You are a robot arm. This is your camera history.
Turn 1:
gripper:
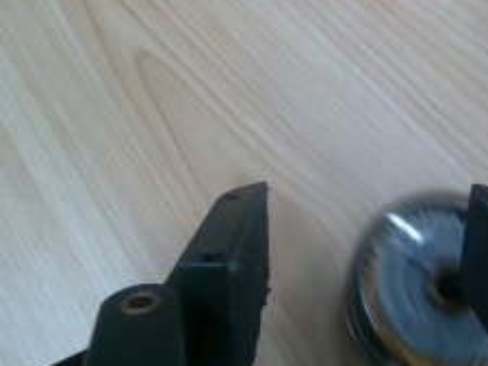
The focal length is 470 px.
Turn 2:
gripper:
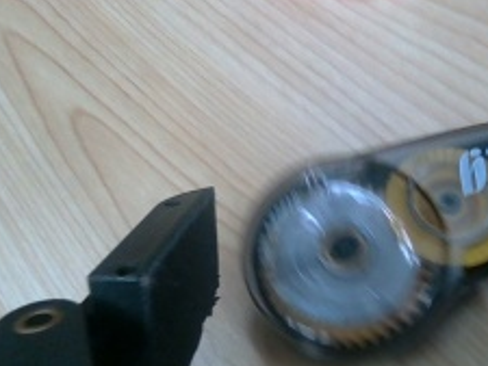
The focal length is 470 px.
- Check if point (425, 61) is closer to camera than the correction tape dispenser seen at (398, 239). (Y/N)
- N.
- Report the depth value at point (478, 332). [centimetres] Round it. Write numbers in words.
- Ten centimetres.
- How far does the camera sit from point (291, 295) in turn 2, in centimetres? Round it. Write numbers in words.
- Ten centimetres.
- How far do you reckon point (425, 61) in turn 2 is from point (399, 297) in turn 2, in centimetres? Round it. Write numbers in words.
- Eight centimetres.
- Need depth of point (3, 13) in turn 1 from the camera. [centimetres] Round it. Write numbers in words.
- Eighteen centimetres.
